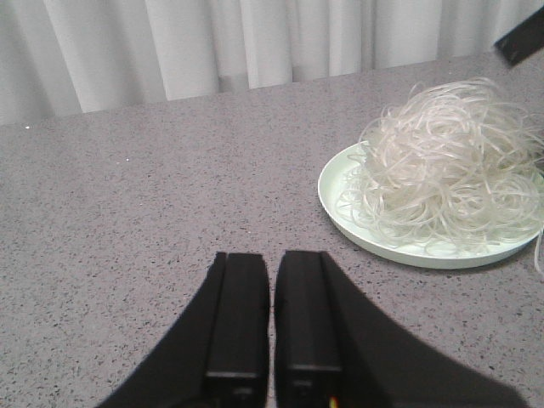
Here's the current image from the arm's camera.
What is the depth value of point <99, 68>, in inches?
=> ~24.5 in
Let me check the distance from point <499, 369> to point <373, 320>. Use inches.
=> ~8.0 in
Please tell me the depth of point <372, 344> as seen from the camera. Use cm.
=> ~7.1 cm
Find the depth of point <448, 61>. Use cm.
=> ~65.4 cm
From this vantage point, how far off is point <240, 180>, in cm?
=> ~43.0 cm
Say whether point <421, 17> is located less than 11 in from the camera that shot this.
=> No
